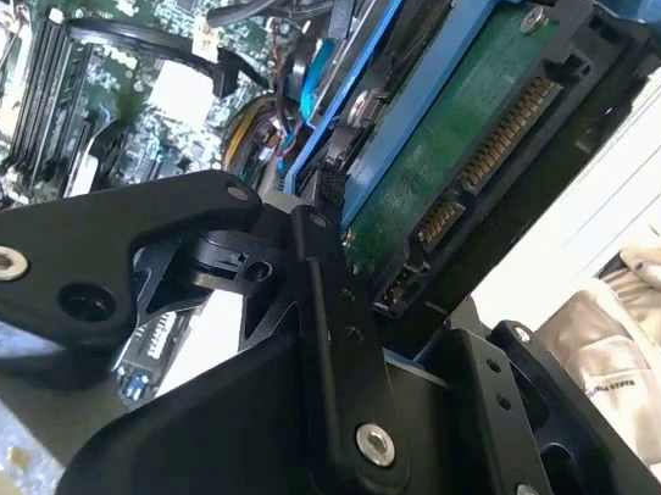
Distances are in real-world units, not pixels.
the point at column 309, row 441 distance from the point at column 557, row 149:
2.6in.
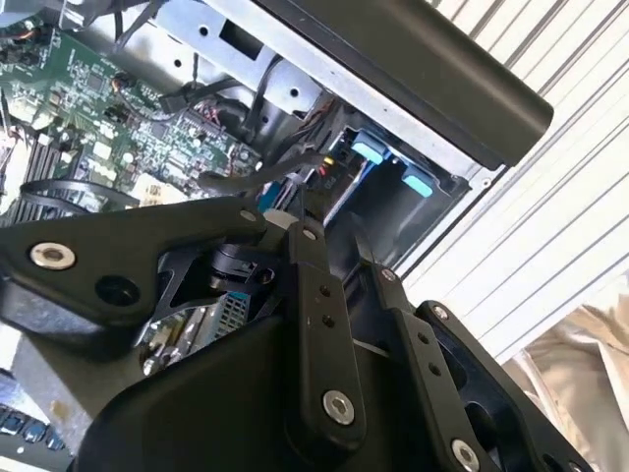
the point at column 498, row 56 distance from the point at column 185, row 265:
12.7in.
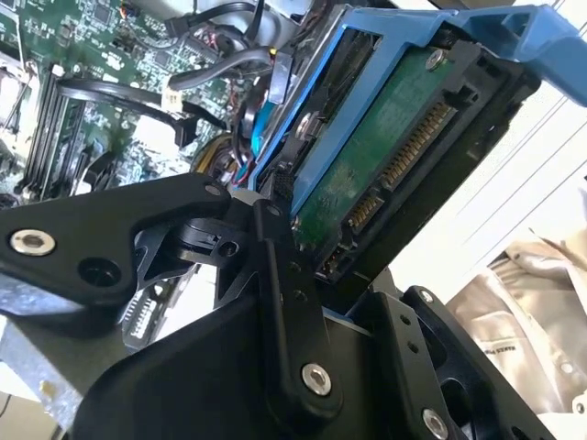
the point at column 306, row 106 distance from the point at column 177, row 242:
3.9in.
